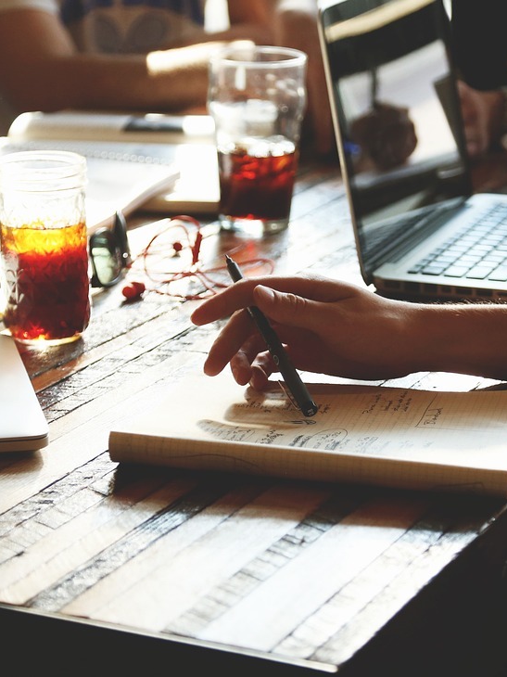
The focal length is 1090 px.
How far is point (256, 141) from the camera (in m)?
1.38
